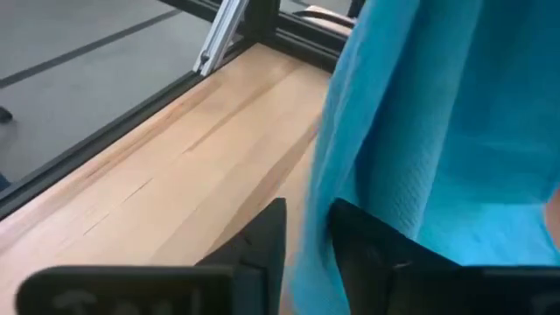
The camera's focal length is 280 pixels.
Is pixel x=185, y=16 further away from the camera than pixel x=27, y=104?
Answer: No
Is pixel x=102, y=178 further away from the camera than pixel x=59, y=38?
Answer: No
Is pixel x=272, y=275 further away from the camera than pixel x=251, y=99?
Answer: No
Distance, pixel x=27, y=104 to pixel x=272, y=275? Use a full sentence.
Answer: Measured in 3D, the distance from pixel x=27, y=104 to pixel x=272, y=275 is 1.739 m.
